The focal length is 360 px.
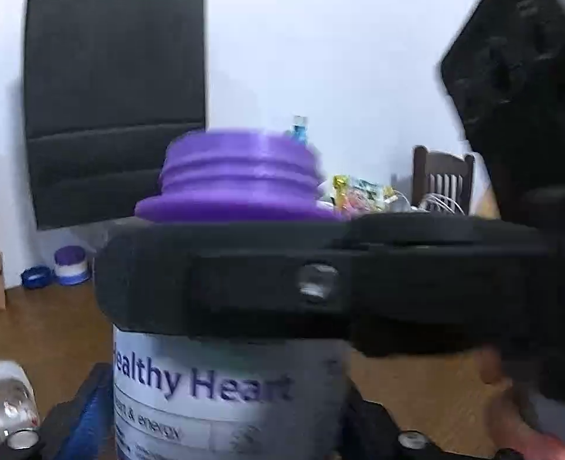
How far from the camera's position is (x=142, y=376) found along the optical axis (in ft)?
0.222

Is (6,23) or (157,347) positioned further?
(6,23)

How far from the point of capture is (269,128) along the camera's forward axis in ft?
2.388

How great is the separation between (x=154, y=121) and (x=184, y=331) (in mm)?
445

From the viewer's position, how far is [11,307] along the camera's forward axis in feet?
1.348

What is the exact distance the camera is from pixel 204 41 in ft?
1.456

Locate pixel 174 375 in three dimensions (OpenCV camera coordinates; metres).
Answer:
(-0.021, 0.029, 0.065)

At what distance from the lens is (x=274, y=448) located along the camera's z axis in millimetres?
64

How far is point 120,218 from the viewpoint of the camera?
0.453 meters

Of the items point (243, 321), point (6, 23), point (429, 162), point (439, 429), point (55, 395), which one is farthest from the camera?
point (429, 162)

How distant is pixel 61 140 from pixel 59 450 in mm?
423

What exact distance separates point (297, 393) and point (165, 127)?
449 mm

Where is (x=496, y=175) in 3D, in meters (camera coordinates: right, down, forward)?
(0.083, -0.023, 0.120)

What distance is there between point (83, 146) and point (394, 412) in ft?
1.576

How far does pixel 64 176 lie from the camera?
39.4cm

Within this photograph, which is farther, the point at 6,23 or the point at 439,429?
the point at 6,23

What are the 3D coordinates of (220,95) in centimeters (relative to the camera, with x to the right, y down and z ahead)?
(-10.7, -25.2, 63.6)

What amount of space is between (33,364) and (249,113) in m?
0.574

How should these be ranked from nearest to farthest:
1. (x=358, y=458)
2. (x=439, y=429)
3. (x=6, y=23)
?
(x=358, y=458), (x=439, y=429), (x=6, y=23)

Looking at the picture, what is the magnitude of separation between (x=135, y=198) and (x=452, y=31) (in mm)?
1251

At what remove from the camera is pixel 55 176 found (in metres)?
0.388

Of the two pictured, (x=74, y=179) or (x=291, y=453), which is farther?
(x=74, y=179)

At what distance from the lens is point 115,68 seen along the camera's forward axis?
0.392 metres
